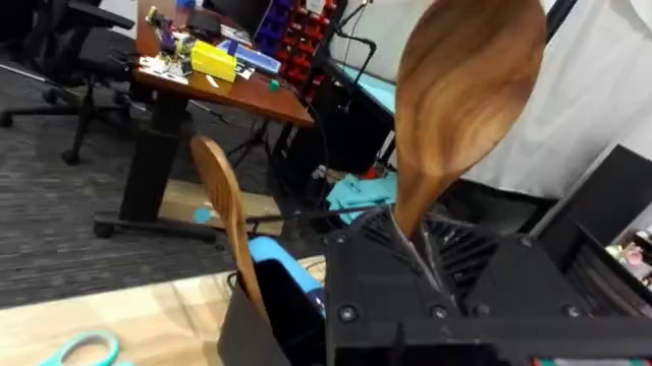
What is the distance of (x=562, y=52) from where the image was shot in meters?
1.44

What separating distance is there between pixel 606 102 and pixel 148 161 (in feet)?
6.70

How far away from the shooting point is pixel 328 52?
8.375 feet

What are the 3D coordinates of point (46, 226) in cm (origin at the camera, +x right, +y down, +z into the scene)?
(-109.5, 15.7, 146.8)

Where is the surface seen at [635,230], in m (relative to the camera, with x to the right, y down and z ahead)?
(1.513, 0.212, 1.797)

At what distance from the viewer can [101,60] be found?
1.67m

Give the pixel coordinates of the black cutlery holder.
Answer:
[271,325]

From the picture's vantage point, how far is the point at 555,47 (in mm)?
1408

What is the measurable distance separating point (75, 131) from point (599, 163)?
9.471 feet

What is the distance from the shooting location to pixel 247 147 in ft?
7.25

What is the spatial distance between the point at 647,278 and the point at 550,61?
97.1 cm

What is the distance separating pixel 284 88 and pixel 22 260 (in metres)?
1.22

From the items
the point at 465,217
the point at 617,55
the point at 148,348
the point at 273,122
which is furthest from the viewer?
the point at 273,122

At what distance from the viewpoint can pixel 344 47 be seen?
2.54m

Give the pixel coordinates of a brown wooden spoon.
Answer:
[469, 92]

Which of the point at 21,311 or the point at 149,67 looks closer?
the point at 21,311

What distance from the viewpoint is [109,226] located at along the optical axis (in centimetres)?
150.6

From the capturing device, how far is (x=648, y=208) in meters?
1.76

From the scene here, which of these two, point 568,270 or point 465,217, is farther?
point 465,217
